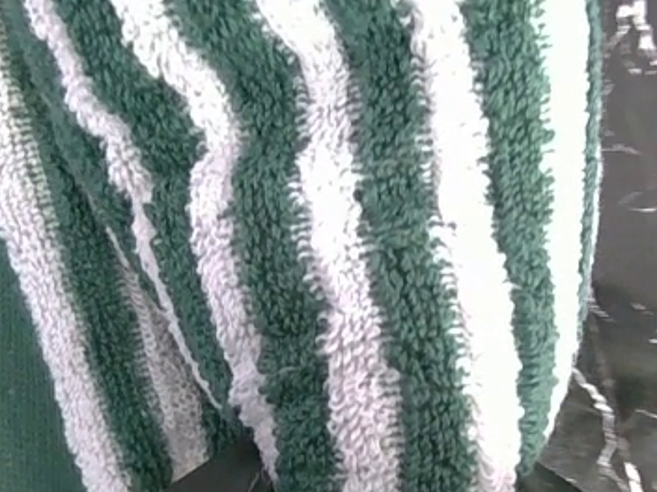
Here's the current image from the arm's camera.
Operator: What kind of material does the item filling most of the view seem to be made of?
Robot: Looped terry fabric
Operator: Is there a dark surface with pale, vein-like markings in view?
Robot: Yes, there is.
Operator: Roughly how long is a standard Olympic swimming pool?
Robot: 50 metres
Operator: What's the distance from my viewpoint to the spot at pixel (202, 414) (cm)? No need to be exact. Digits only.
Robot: 12
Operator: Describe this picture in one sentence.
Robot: A close-up of a green and white striped terry cloth, with a dark, shiny surface with white veins visible beside it.
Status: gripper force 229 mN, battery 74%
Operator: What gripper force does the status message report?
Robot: 229 mN
